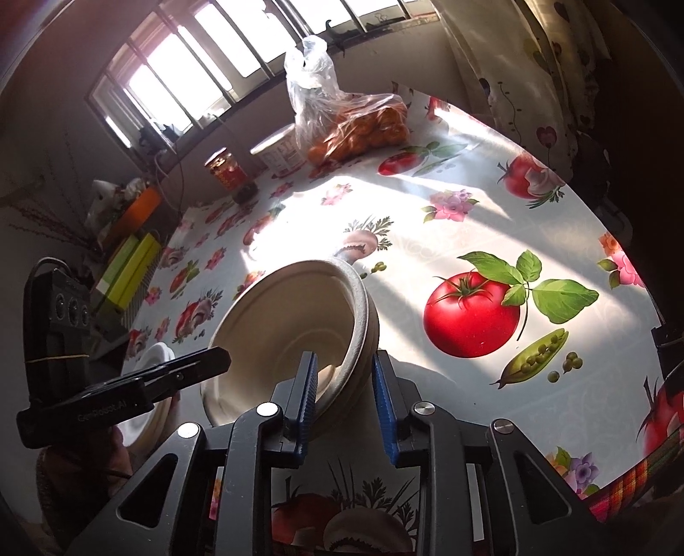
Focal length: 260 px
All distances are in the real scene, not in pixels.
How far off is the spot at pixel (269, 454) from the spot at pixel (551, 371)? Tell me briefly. 0.152 m or so.
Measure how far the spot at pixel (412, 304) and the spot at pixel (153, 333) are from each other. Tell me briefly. About 0.489 m, straight-line.
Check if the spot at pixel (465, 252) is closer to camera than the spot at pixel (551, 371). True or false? False
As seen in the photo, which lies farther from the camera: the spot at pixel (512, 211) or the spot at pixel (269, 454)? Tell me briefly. The spot at pixel (512, 211) is the farther one.
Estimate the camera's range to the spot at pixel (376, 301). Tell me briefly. That's 0.210 m.
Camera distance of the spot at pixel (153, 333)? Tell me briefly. 0.420 m from the camera.
